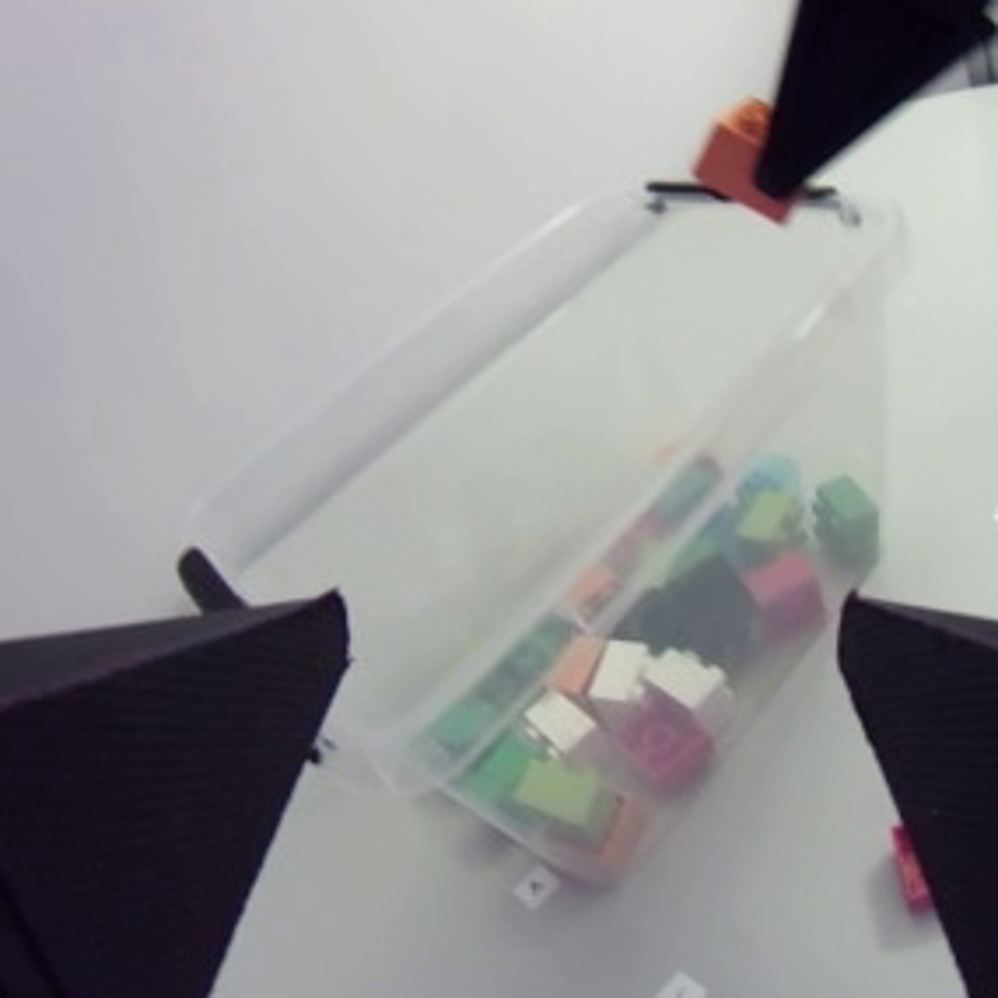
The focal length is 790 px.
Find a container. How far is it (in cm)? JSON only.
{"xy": [572, 488], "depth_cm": 42.1}
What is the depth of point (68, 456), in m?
0.474
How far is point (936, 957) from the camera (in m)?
0.220
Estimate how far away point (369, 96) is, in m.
0.579
